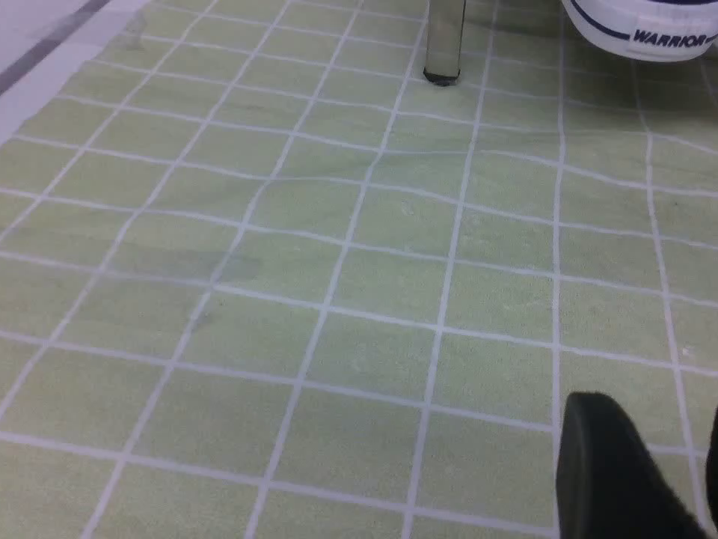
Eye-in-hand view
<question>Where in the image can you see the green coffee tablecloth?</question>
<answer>(223, 300)</answer>
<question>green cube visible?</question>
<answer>no</answer>
